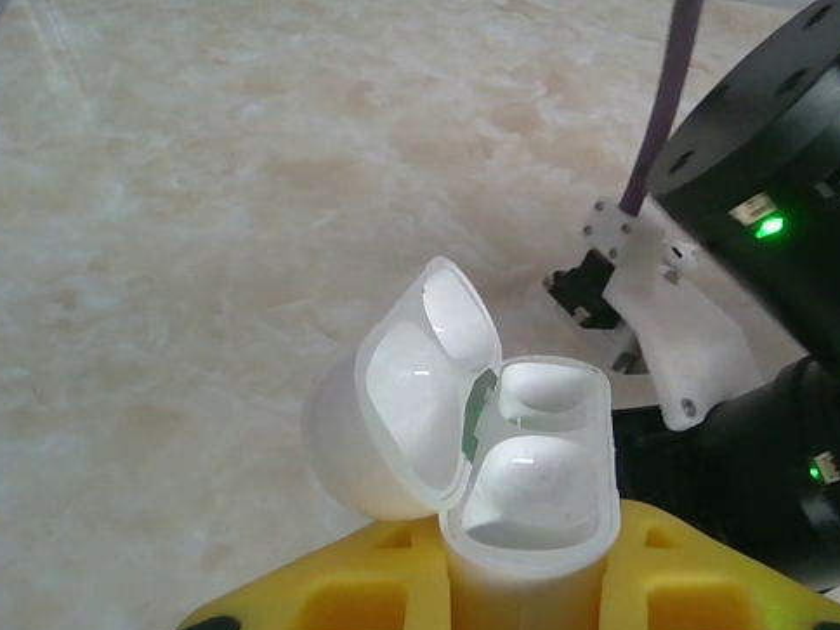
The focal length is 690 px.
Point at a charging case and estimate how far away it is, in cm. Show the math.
Location: (424, 426)
Edges: (355, 352), (611, 540)
Apparent size = sqrt((611 - 355)**2 + (540 - 352)**2) = 318 px
True size ~ 3.5 cm
Depth = focal length * true size / apparent size = 690 * 3.5 / 318 = 7.6 cm
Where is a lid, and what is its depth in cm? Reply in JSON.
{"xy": [389, 420], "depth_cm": 7.7}
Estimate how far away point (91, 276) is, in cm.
35.2
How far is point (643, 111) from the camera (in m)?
0.512
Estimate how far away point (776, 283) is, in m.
0.132
